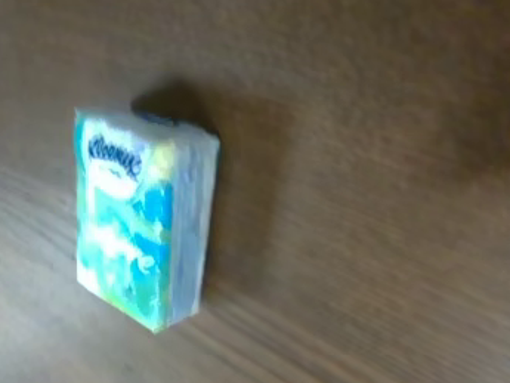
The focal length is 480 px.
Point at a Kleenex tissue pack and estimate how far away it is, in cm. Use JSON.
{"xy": [148, 160], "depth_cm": 15.8}
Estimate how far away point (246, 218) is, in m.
0.176
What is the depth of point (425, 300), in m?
0.145
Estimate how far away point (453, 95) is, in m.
0.126
